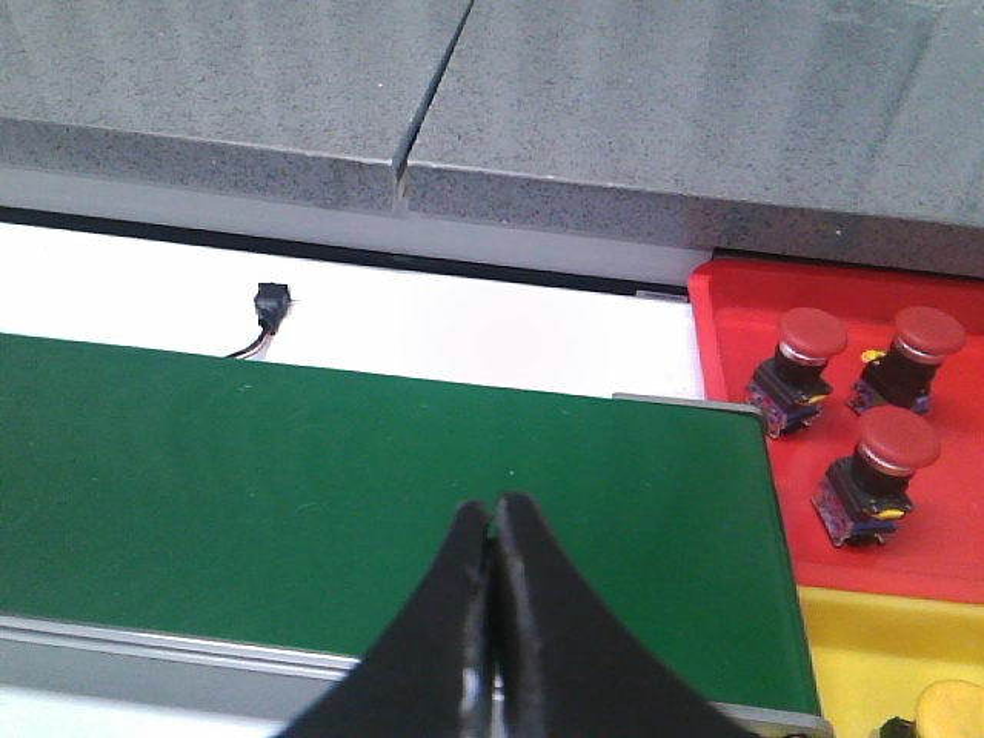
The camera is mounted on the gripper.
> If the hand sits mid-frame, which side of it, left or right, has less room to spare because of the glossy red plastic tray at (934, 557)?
Right.
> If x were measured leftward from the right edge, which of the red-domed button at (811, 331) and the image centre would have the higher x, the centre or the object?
The centre.
